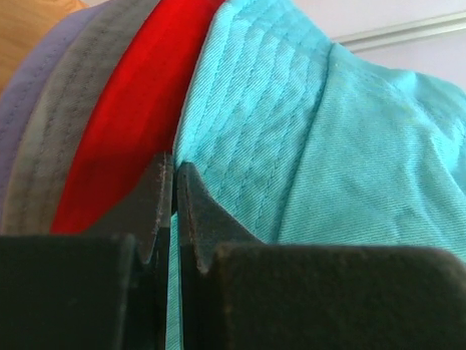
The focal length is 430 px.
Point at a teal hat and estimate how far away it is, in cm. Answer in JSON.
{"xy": [348, 153], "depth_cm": 15.4}
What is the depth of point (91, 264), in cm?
3.3
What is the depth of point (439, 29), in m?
0.769
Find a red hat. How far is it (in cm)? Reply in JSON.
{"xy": [132, 124], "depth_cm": 13.4}
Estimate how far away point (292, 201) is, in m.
0.144
